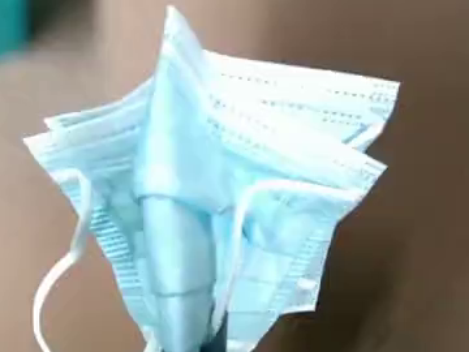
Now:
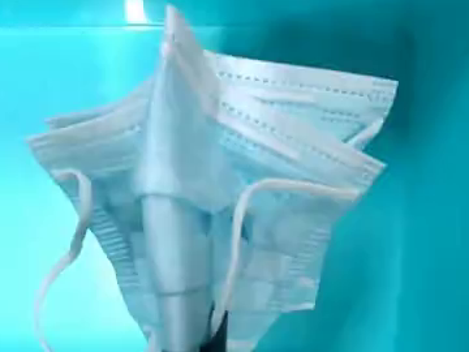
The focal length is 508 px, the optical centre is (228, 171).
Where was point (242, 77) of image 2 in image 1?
moved
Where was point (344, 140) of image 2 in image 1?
moved
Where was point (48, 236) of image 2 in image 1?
out of view
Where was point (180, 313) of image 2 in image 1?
moved
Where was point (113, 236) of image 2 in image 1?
moved
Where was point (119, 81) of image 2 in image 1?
out of view
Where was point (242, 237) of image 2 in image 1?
moved
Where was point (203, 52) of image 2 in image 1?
moved
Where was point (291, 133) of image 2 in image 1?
moved
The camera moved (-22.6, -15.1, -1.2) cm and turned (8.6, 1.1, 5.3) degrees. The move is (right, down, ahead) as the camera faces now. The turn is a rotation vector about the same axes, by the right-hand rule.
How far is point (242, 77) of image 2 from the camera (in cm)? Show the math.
Same point in image 1: it moved, so can't triangulate
Depth by eye ≈ 14.3 cm
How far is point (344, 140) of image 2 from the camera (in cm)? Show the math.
Same point in image 1: it moved, so can't triangulate
Depth by eye ≈ 15.2 cm
